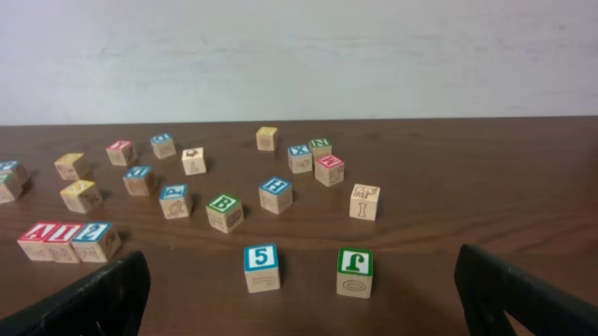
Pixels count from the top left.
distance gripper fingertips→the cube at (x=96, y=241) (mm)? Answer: 293 mm
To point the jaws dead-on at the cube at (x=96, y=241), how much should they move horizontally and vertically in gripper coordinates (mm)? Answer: 202 mm left, then 124 mm down
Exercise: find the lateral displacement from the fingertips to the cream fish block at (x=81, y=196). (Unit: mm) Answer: 273 mm left
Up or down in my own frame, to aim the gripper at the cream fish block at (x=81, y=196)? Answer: Down
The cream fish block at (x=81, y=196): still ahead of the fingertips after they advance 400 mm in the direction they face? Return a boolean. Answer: False
